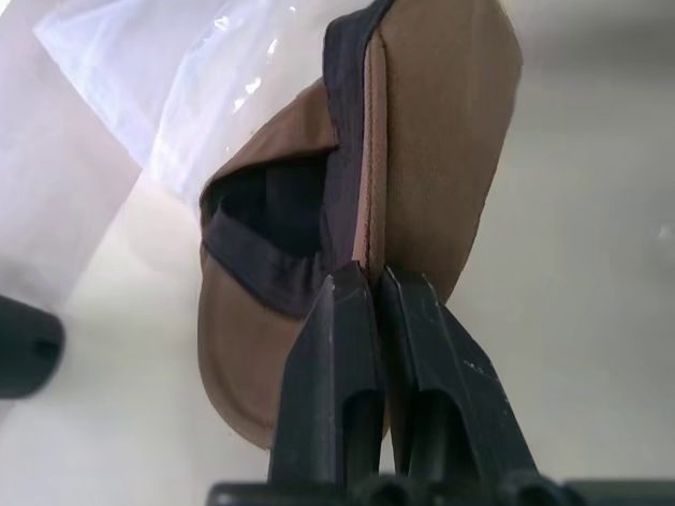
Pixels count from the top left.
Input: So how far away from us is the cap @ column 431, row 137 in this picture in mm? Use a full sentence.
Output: The image puts the cap @ column 431, row 137 at a depth of 100 millimeters.
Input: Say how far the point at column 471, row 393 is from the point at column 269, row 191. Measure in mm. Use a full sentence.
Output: The actual distance between the point at column 471, row 393 and the point at column 269, row 191 is close to 176 millimeters.
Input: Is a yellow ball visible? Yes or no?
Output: no
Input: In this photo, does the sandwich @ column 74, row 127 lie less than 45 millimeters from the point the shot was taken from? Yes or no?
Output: I can't tell, because I don't see any sandwich.
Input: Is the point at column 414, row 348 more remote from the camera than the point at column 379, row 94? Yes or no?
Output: no
